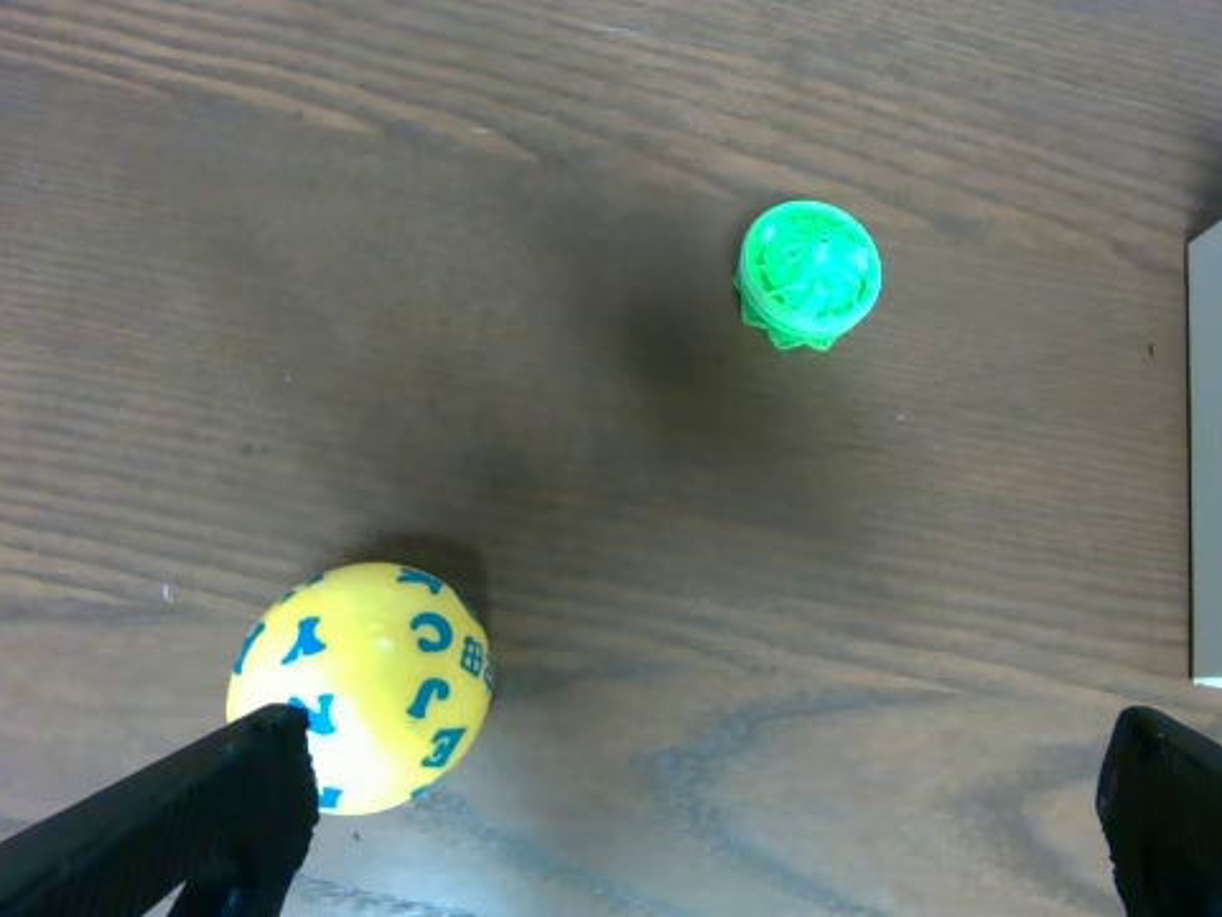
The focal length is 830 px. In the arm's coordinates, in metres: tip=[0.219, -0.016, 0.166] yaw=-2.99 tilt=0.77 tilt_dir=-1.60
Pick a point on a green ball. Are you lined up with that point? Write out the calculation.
Green ball: pixel (805, 271)
Where the gripper would land if it went straight down: (595, 729)
Offset right in the image ≈ 0.065 m
Offset up in the image ≈ 0.154 m
Image right, in the arm's axes = (cos(yaw), sin(yaw)) = (cos(-2.99), sin(-2.99)) = (-0.989, -0.151)
Image up, in the arm's axes = (-sin(yaw), cos(yaw)) = (0.151, -0.989)
Move = offset right × image right + offset up × image up = 0.065 × (-0.989, -0.151) + 0.154 × (0.151, -0.989) = (-0.041, -0.162) m
Target = tip + move = (0.219, -0.016) + (-0.041, -0.162) = (0.178, -0.178) m
Length of the move = √((-0.041)² + (-0.162)²) = 0.167 m
Lined up (within 0.02 m)? 0.167 ≥ 0.02, so no
